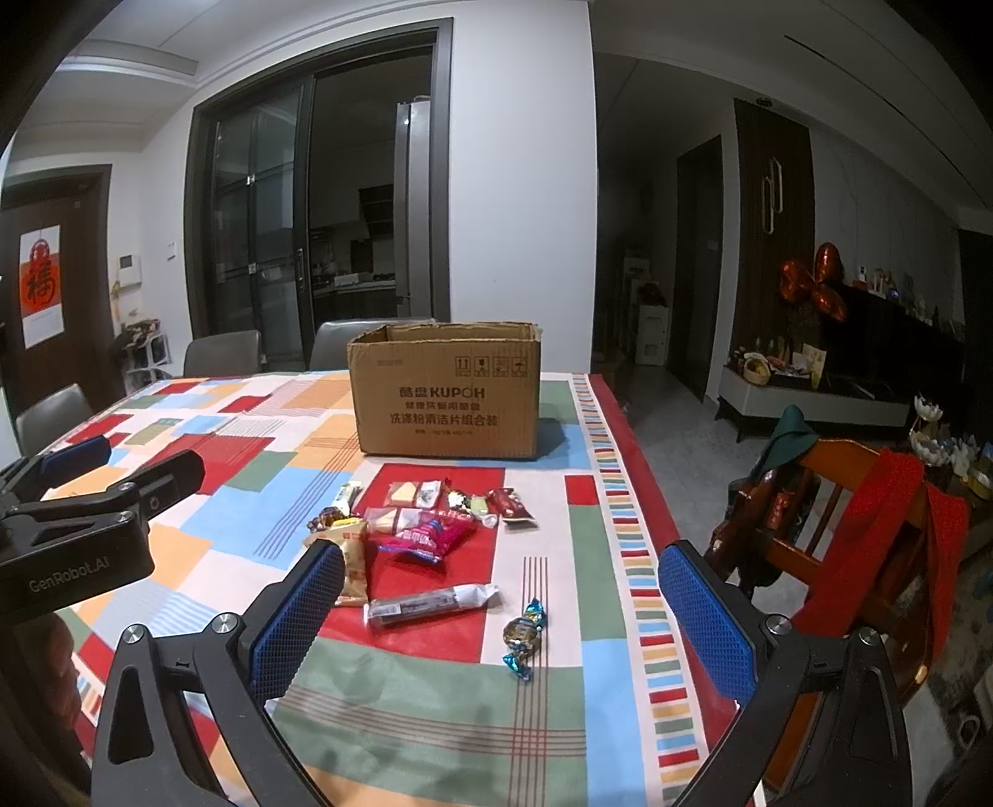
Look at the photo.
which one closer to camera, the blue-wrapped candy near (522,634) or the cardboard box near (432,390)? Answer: the blue-wrapped candy
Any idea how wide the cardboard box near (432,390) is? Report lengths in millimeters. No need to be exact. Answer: 231 millimetres
